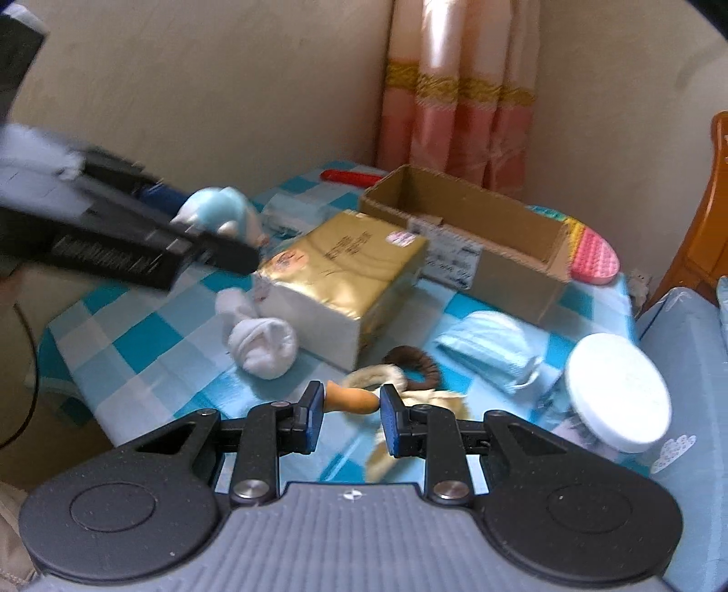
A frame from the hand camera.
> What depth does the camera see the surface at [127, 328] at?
27.5 centimeters
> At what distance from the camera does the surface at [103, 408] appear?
21.0 centimeters
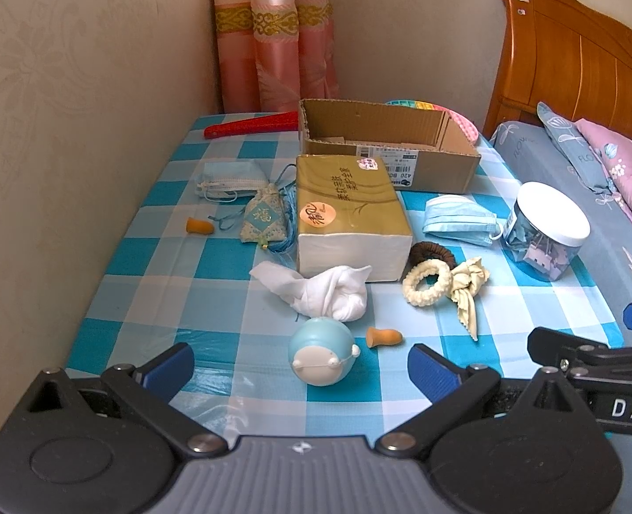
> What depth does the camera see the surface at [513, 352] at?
25.1 centimeters
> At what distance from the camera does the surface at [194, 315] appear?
27.0 centimeters
